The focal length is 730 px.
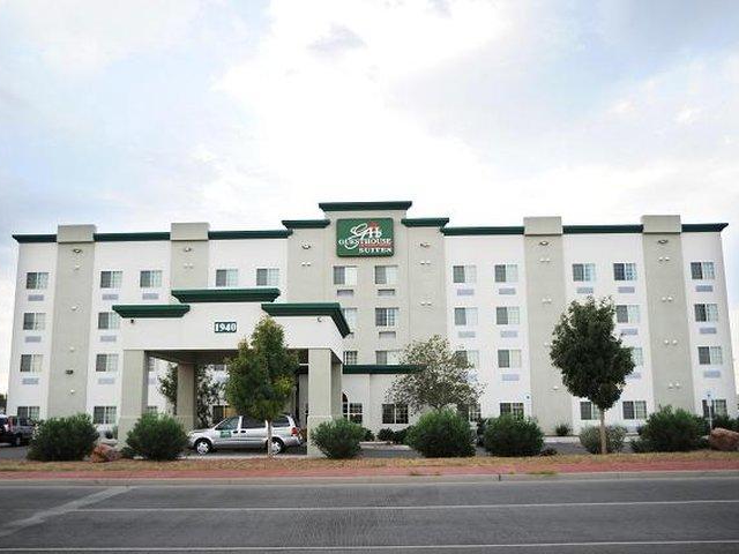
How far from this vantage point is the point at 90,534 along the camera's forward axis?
1136 centimetres

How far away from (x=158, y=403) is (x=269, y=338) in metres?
30.0

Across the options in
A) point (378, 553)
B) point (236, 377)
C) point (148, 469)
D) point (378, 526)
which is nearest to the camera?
point (378, 553)

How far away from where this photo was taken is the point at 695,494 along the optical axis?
15.1 metres

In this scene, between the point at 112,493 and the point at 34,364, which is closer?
the point at 112,493

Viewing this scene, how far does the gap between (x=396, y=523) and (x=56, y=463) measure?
14649 millimetres

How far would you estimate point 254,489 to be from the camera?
58.1 ft

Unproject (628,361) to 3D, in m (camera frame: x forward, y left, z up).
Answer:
(26.04, -9.24, -3.03)

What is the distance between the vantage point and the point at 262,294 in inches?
1155

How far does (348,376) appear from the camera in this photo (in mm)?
48519

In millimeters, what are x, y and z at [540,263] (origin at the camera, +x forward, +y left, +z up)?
(53373, -12544, 969)

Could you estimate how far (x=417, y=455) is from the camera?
29.4 meters

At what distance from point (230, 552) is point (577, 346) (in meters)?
18.6

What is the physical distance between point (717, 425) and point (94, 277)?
43.2 m

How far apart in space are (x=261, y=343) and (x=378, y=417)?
78.8 ft

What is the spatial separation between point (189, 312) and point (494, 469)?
14.8 m

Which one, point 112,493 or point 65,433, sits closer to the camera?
point 112,493

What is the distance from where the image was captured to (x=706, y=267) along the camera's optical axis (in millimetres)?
53551

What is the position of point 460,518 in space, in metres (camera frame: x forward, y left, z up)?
(12.50, -1.55, -4.15)

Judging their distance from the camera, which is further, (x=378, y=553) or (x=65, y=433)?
(x=65, y=433)

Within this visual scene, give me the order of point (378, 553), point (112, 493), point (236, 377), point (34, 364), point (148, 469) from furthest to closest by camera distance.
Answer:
1. point (34, 364)
2. point (236, 377)
3. point (148, 469)
4. point (112, 493)
5. point (378, 553)

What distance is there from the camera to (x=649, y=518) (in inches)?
477

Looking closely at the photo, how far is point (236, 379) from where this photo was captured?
989 inches
